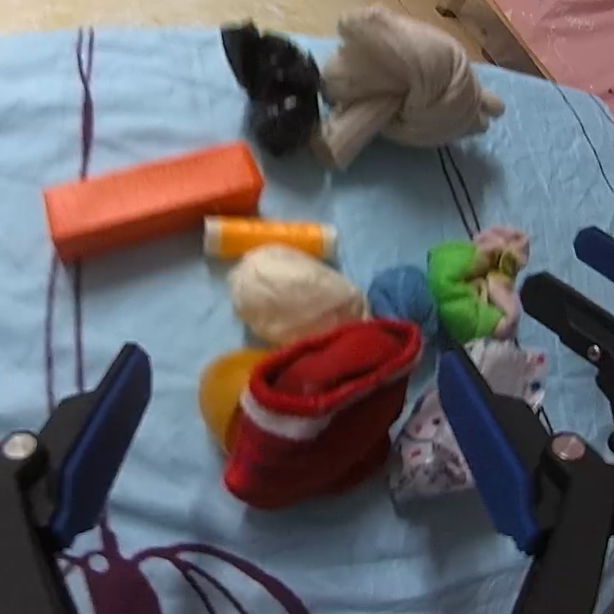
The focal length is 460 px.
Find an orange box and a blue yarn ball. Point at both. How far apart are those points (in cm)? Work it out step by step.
Orange box: pixel (152, 207), depth: about 17.5 cm
Blue yarn ball: pixel (400, 293), depth: about 18.2 cm
Offset across the image: about 10.3 cm
Depth offset = 18.2 - 17.5 = 0.7 cm
Distance = sqrt(offset across the image^2 + depth offset^2) = sqrt(10.3^2 + 0.7^2) = 10.3 cm
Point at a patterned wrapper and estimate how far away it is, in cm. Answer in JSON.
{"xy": [426, 447], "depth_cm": 14.2}
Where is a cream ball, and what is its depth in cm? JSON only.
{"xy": [294, 293], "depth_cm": 14.8}
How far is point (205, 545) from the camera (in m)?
0.141
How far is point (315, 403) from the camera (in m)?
0.114
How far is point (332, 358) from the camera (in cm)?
12.7
